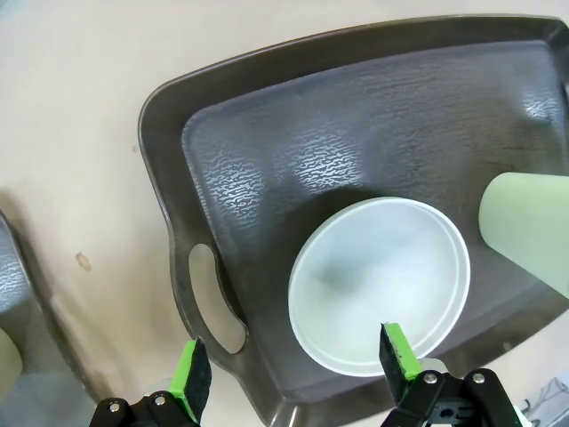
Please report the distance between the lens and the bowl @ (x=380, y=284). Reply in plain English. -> The bowl @ (x=380, y=284) has a depth from the camera of 205 millimeters.
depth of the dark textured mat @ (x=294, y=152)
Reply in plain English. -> The dark textured mat @ (x=294, y=152) lies at roughly 204 millimeters from the camera.
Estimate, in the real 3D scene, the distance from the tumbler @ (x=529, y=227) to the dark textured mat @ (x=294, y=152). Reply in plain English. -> The Euclidean distance from the tumbler @ (x=529, y=227) to the dark textured mat @ (x=294, y=152) measures 166 millimeters.
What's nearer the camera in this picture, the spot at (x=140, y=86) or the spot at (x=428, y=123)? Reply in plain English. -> Of the two, the spot at (x=140, y=86) and the spot at (x=428, y=123), the one nearest the camera is the spot at (x=140, y=86).
